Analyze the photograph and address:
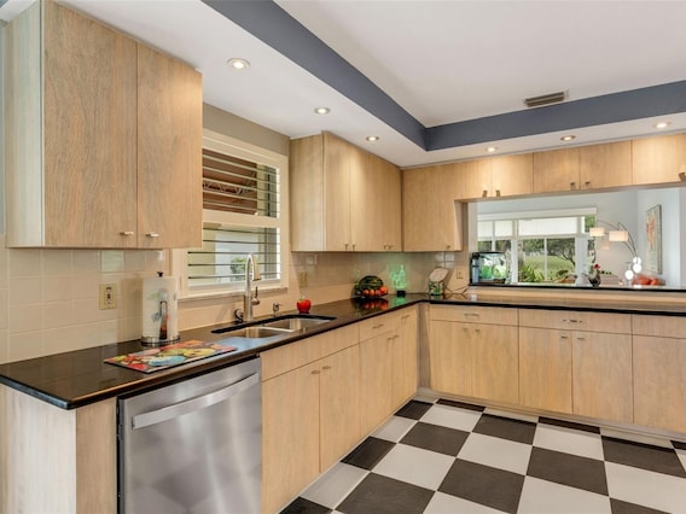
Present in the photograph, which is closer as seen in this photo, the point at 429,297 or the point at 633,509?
the point at 633,509

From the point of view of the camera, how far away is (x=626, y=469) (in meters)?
2.38

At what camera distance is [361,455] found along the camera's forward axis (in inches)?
102

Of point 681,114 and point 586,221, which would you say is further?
point 586,221

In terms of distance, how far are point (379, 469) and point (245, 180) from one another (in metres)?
2.04

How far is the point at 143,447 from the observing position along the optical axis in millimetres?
1337

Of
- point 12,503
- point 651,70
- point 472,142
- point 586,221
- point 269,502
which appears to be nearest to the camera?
point 12,503

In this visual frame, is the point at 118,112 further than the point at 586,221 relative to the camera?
No

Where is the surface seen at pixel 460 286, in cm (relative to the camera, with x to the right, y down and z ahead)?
(120, 30, 402)

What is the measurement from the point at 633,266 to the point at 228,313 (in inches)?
213

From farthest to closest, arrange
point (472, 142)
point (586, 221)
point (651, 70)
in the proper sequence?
point (586, 221)
point (472, 142)
point (651, 70)

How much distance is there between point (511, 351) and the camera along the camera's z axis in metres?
3.24

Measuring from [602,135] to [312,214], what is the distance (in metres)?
2.31

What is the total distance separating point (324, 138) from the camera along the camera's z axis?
2.92 m

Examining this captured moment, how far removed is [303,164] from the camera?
2992mm

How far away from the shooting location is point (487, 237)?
27.4 ft

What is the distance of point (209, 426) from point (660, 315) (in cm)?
299

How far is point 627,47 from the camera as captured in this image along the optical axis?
2.21m

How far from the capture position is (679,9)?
1.86 m

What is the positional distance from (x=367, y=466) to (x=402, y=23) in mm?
2521

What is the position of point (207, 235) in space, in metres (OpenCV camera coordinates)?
(-0.82, -0.13, 2.41)

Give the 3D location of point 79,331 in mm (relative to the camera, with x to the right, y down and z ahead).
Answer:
(-1165, 328, 1767)

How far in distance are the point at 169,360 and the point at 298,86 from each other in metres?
1.51
